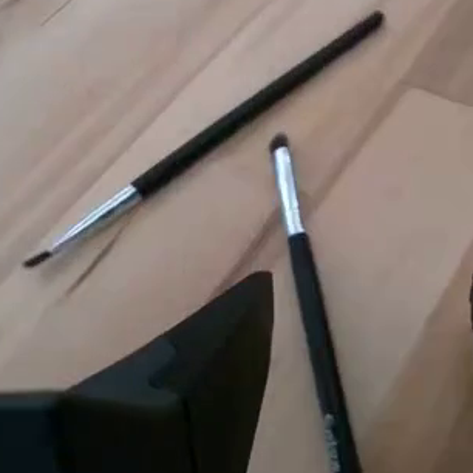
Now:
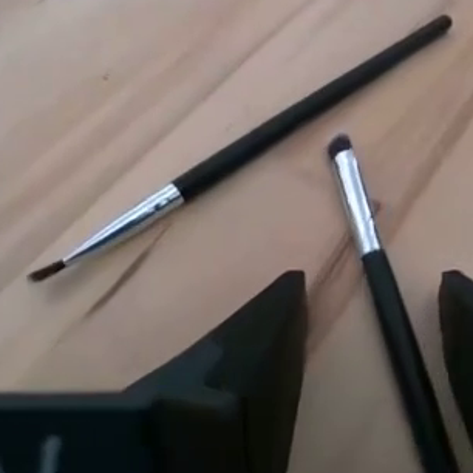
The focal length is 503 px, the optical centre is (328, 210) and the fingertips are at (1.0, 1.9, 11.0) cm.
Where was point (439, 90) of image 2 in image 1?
[367, 84]
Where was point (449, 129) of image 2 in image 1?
[369, 122]
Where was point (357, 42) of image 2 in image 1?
[301, 43]
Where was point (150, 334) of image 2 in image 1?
[111, 309]
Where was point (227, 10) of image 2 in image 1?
[194, 19]
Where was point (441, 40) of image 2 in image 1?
[373, 36]
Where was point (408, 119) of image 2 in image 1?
[336, 114]
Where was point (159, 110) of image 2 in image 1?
[130, 118]
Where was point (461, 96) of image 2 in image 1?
[385, 88]
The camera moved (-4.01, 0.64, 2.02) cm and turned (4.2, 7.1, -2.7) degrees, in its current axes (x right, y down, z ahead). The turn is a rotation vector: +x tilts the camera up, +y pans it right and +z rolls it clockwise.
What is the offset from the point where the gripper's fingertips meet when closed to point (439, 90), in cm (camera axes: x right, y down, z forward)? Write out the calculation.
Match in image 1: (367, 84)
Lens distortion: small
With the camera's turn undone = (367, 84) rotated by (-4.2, -7.1, 2.7) degrees = (309, 123)
Parallax in x = 309 - 439 = -130 px
Pixels from centre = 309 - 328 = -19 px
Depth = (focal length × move right - pixels from centre × move ahead) / parallax = (503 × (-4.01) - (-19) × 2.02) / (-130) = (-2017.03 - (-38.38)) / (-130) = -1978.65 / (-130) = 15.2 cm
Right of the camera = (x - centre x) × depth / focal length = (439 - 328) × 15.2 / 503 = 3.4 cm
Down from the camera = (y - centre y) × depth / focal length = (90 - 210) × 15.2 / 503 = -3.6 cm
Offset = (right, down, depth) - fingertips = (3.4, -3.6, 15.2) - (1.0, 1.9, 11.0) = (2.4, -5.5, 4.2) cm
Between the fingers? no
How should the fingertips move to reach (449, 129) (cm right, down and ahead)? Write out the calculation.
Match in image 1: (369, 122)
Lens distortion: small
With the camera's turn undone = (369, 122) rotated by (-4.2, -7.1, 2.7) degrees = (310, 160)
Parallax in x = 310 - 449 = -139 px
Pixels from centre = 310 - 328 = -18 px
Depth = (focal length × move right - pixels from centre × move ahead) / parallax = (503 × (-4.01) - (-18) × 2.02) / (-139) = (-2017.03 - (-36.36)) / (-139) = -1980.67 / (-139) = 14.2 cm
Right of the camera = (x - centre x) × depth / focal length = (449 - 328) × 14.2 / 503 = 3.4 cm
Down from the camera = (y - centre y) × depth / focal length = (129 - 210) × 14.2 / 503 = -2.3 cm
Offset = (right, down, depth) - fingertips = (3.4, -2.3, 14.2) - (1.0, 1.9, 11.0) = (2.4, -4.2, 3.2) cm
Between the fingers? no
